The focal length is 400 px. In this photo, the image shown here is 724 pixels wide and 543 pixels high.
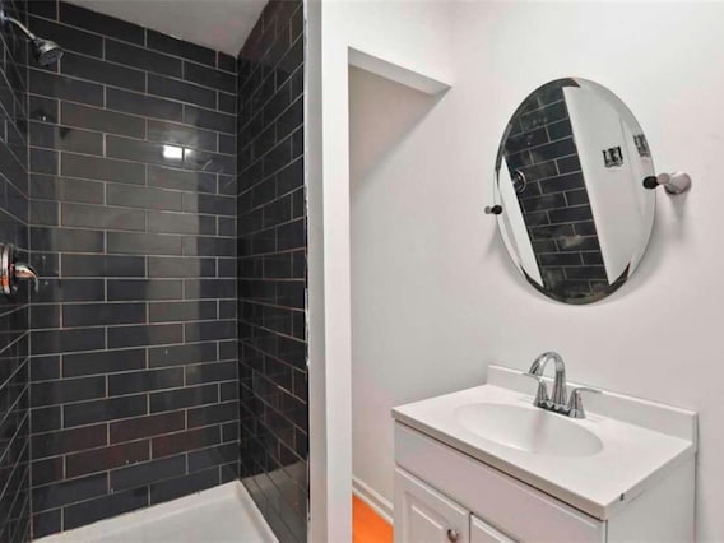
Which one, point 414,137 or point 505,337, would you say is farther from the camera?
point 414,137

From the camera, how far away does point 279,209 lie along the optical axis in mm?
1735

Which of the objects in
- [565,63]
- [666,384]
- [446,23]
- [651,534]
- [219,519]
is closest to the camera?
[651,534]

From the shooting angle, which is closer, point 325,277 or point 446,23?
point 325,277

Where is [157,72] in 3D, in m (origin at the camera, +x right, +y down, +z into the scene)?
(-1.07, -1.04, 2.12)

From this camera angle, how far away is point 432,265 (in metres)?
1.83

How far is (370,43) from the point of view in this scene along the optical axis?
152cm

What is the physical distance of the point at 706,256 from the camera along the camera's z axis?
3.24ft

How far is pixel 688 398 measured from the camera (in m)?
1.02

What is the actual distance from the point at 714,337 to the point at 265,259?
5.39ft

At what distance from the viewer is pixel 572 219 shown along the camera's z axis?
128 cm

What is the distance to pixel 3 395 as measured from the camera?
1.37 m

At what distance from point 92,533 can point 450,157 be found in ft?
7.88

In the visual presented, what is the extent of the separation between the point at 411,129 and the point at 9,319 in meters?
1.80

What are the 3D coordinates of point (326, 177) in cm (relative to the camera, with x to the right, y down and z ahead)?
(-12, -33, 142)

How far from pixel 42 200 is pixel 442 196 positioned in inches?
71.6

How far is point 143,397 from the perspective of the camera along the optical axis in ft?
6.82

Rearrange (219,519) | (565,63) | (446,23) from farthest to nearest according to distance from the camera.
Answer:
1. (219,519)
2. (446,23)
3. (565,63)

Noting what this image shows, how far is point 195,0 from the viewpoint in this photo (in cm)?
189

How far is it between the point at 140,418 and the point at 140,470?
26cm

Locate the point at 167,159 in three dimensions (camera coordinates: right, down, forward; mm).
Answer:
(-1021, -588, 2138)

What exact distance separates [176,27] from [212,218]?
978mm

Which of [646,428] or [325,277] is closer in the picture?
[646,428]
